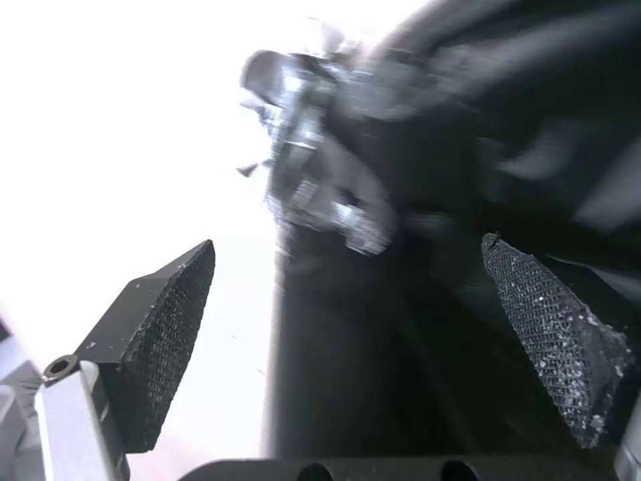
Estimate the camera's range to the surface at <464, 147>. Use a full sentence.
The surface at <464, 147> appears at a camera distance of 11.7cm.
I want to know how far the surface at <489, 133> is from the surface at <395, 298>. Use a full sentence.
The direct distance between the surface at <489, 133> and the surface at <395, 298> works out to 6.2cm.
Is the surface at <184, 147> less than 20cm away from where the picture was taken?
no
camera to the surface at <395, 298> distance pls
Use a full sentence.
The surface at <395, 298> lies at roughly 14.2cm from the camera.
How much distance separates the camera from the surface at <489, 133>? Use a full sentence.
The estimated depth of the surface at <489, 133> from the camera is 11.2cm.
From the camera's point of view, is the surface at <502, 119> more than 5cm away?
yes
